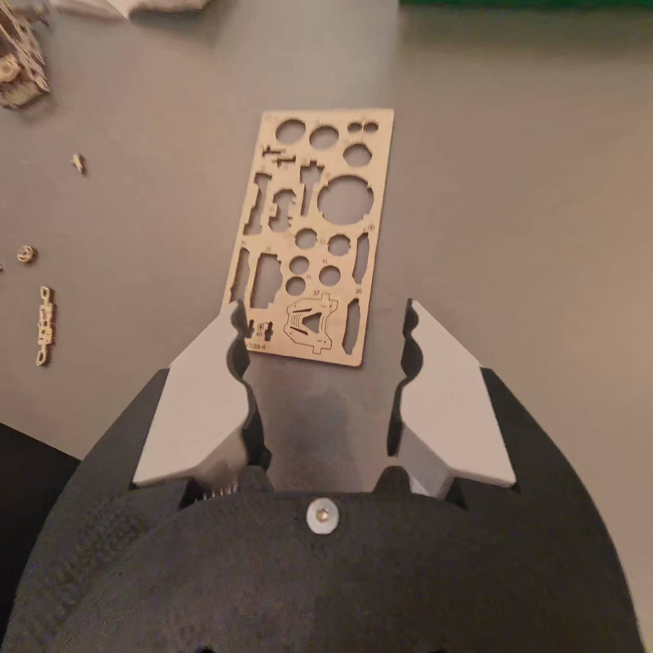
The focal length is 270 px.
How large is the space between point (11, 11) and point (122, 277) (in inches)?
10.18

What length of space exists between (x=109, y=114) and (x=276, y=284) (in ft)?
0.680

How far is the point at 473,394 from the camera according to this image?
0.080 meters

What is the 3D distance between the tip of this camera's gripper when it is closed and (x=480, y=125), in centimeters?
14.5

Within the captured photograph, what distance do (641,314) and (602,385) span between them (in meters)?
0.042

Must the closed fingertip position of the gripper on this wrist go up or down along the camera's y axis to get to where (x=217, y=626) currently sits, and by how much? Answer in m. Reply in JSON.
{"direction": "down", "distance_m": 0.056}

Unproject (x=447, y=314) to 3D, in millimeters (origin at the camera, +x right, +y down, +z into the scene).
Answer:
(68, -7, 153)

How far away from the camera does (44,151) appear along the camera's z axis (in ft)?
0.732

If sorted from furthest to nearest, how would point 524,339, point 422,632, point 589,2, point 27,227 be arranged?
point 27,227, point 589,2, point 524,339, point 422,632

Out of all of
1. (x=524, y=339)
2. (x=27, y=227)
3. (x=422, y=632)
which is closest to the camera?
(x=422, y=632)

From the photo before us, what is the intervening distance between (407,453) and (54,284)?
26.1cm

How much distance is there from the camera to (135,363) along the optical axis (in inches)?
7.03

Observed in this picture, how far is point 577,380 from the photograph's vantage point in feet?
0.451

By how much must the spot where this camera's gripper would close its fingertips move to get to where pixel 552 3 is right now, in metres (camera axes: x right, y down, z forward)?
(0.143, -0.190, 0.021)

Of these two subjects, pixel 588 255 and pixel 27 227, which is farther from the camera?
pixel 27 227

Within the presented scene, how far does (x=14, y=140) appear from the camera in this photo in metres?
0.231

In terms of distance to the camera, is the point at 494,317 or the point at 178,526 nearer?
the point at 178,526

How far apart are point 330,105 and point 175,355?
19.8 cm

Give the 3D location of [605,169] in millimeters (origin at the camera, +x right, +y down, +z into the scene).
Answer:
(155, -87, 153)

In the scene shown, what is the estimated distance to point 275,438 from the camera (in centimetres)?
15.6

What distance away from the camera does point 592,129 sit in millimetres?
157

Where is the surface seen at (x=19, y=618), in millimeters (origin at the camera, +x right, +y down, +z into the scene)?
(-46, 44, 41)

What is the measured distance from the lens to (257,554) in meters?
0.045

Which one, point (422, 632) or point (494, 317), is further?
point (494, 317)

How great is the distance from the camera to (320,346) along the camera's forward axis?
0.158 meters

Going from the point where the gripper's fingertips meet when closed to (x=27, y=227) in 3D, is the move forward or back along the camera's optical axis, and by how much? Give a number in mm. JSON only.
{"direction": "forward", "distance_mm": 60}

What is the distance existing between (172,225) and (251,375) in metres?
0.121
